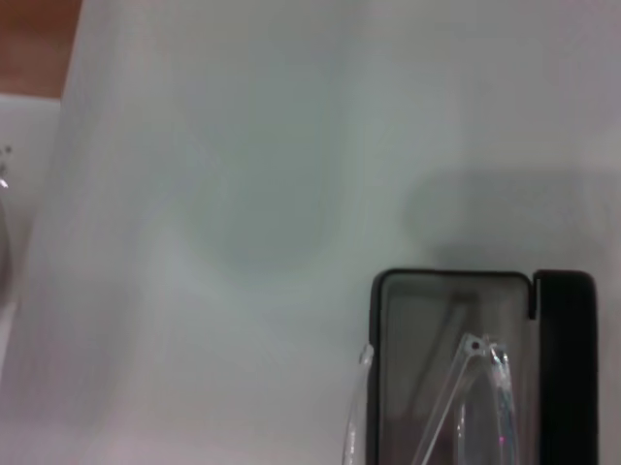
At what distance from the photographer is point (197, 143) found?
253 millimetres

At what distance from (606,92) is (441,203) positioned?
0.327 feet

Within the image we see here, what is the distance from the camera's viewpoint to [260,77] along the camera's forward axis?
0.853ft

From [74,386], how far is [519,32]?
0.253m

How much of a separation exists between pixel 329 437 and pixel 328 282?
2.60 inches

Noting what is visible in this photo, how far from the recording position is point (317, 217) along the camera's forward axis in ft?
0.847

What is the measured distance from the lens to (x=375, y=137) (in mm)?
265

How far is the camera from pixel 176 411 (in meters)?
0.243

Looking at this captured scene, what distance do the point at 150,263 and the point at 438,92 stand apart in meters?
0.149

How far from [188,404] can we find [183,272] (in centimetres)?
5.5

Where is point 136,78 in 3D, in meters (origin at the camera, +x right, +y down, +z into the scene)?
(-0.077, -0.066, 0.252)

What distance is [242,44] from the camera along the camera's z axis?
0.854 ft

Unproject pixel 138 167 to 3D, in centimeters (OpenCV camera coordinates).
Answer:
(-7.5, -2.8, 24.8)

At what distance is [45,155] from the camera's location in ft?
0.801

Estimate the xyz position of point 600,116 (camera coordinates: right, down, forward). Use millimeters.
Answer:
(134, -56, 282)

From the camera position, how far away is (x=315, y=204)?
0.848 ft

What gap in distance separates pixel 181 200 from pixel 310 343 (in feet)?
0.271

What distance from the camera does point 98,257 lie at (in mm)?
243
